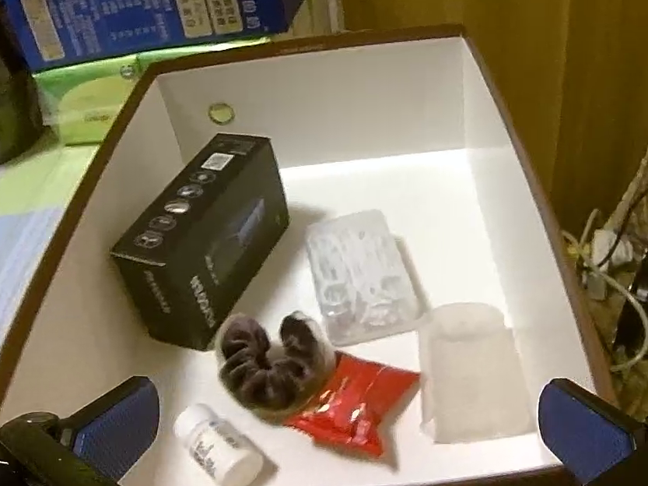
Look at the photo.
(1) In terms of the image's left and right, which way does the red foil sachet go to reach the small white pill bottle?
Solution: Left.
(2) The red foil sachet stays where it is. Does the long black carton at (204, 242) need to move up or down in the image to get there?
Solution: Down.
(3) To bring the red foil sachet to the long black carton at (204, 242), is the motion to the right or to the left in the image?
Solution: Left.
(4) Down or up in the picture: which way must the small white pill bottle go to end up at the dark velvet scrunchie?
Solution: Up.
